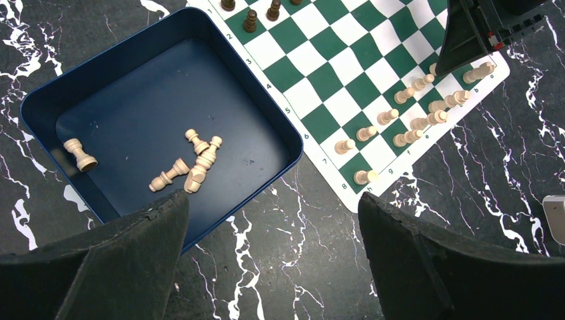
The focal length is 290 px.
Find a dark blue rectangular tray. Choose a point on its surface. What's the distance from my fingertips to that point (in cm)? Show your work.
Where the fingertips would meet: at (272, 197), depth ≈ 14.9 cm
Dark blue rectangular tray: at (169, 83), depth ≈ 31.2 cm
Ahead = object depth - fingertip depth = 31.2 - 14.9 = 16.3 cm
Right of the fingertips ≈ -11.5 cm
Down from the fingertips ≈ -10.4 cm
Straight-line distance = √(ahead² + right² + down²) = √(16.3² + (-11.5)² + (-10.4)²) = 22.5 cm
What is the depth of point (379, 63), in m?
0.372
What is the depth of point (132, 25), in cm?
31.5
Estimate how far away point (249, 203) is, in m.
0.315
